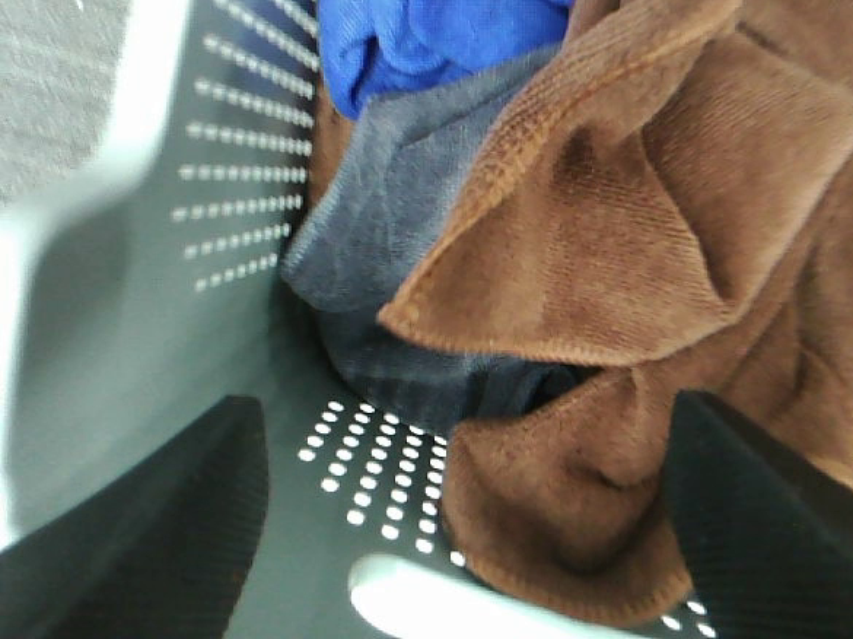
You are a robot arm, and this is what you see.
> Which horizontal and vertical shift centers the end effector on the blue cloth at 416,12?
0.5 inches to the left and 2.5 inches up to line up with the blue cloth at 416,12.
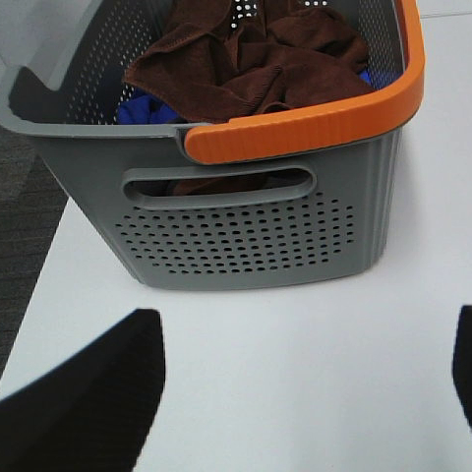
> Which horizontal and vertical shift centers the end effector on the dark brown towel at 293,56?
0.3 inches to the left and 1.9 inches up to line up with the dark brown towel at 293,56.
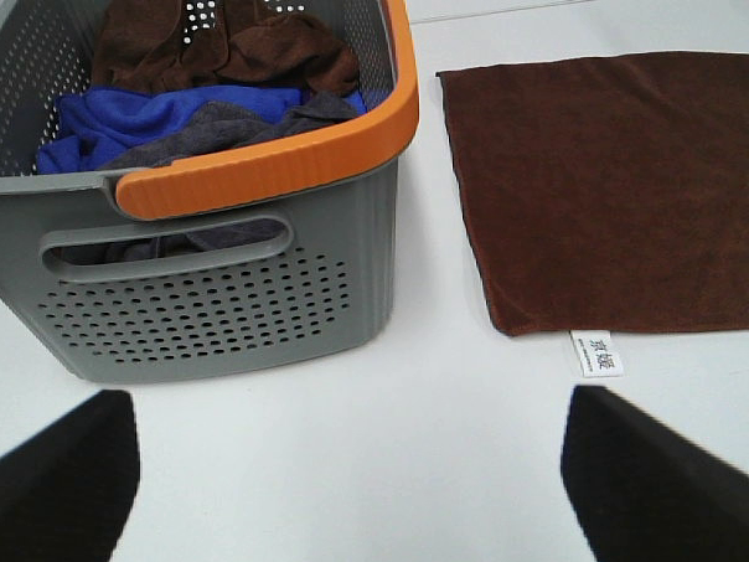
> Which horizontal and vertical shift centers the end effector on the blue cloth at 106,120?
7.0 inches to the left and 0.5 inches up to line up with the blue cloth at 106,120.
